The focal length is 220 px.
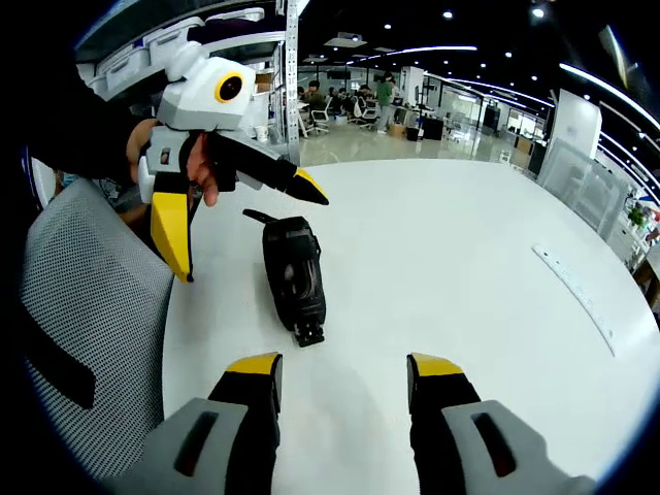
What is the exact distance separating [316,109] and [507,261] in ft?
14.89

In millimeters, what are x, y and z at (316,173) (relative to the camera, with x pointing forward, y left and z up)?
(490, 50, 188)

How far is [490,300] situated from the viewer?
0.22 m

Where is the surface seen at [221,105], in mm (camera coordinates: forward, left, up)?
(134, 98, 125)

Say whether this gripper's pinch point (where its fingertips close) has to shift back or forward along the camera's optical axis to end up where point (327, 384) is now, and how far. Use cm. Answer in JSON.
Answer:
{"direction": "forward", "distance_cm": 3.6}

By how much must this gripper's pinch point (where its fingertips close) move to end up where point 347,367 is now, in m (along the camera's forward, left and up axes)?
(0.047, -0.004, -0.038)

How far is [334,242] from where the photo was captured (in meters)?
0.30

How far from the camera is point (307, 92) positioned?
3740 millimetres

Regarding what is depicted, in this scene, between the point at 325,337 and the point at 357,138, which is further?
the point at 357,138

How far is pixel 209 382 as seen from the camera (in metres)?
0.15

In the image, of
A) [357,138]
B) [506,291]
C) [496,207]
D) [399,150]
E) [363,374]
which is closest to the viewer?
[363,374]

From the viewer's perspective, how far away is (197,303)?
21.6 cm

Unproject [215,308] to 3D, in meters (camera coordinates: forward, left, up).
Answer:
(0.213, 0.138, -0.062)

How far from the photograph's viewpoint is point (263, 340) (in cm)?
19.0

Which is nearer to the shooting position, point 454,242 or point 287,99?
point 454,242

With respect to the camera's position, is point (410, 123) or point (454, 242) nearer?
point (454, 242)

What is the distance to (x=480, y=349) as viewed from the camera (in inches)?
6.89

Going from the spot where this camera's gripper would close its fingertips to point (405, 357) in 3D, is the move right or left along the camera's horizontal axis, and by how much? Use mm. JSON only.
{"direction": "right", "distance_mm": 59}

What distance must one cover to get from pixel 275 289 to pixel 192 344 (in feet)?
0.38

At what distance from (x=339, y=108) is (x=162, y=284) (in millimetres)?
5605

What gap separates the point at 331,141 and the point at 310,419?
412.3cm

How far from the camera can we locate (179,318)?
0.20 meters

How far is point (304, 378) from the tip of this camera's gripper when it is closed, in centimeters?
6.8

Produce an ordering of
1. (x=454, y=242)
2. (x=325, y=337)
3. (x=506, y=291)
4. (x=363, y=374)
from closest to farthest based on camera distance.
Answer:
(x=363, y=374) → (x=325, y=337) → (x=506, y=291) → (x=454, y=242)

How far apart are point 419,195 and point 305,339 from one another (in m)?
0.36

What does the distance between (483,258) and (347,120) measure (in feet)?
17.52

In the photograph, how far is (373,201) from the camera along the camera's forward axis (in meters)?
0.39
